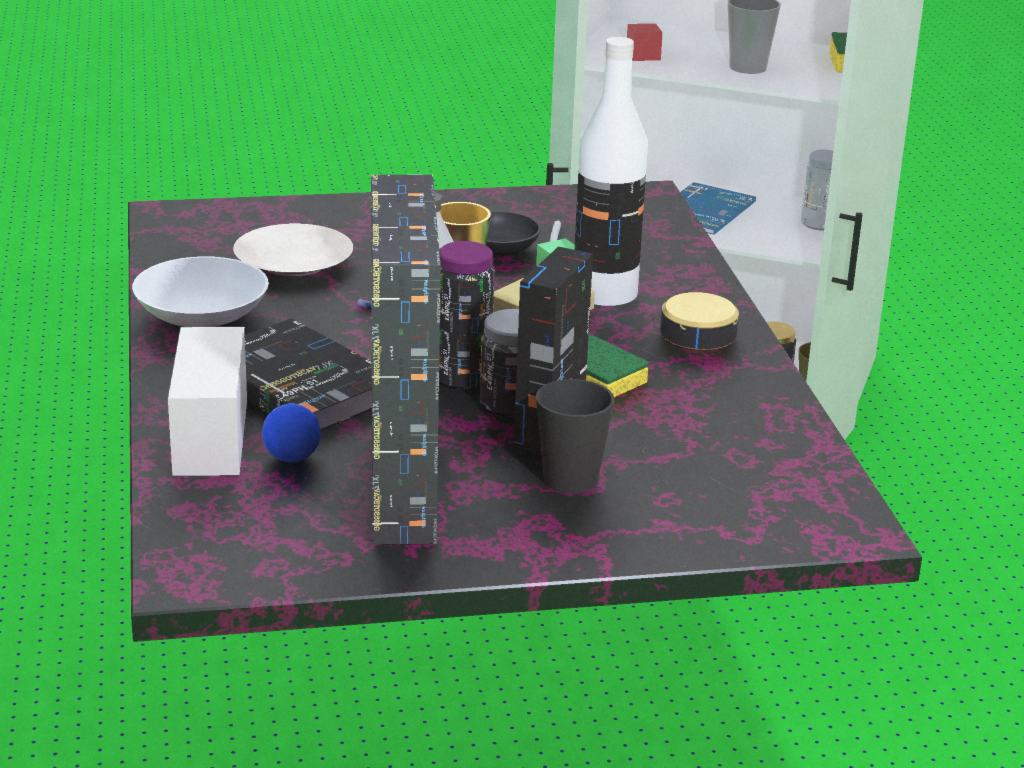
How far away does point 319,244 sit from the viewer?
2.31 metres

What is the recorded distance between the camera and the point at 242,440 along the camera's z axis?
1889 millimetres

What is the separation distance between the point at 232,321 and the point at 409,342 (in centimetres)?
53.6

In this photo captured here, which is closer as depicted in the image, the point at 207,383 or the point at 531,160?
the point at 207,383

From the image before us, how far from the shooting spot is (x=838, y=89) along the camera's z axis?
3.23 m

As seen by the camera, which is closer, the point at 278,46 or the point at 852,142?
the point at 852,142

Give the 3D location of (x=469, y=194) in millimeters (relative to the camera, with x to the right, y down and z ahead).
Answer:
(-55, -245, 2478)

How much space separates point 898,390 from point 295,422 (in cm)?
196.5

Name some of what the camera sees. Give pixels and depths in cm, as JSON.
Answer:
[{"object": "box", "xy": [208, 401], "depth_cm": 179.8}, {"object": "ball", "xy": [291, 433], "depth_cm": 182.9}]

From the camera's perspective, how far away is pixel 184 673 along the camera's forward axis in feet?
8.97

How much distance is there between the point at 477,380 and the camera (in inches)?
78.74

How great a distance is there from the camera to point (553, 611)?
2.90m

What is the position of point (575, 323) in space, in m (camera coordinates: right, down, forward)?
(0.062, -0.059, 1.877)

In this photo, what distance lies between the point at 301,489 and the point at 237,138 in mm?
2904

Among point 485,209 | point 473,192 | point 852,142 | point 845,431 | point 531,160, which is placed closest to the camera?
point 485,209

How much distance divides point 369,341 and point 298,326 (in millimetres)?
81

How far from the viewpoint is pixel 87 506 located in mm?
3119

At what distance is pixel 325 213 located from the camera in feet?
7.90
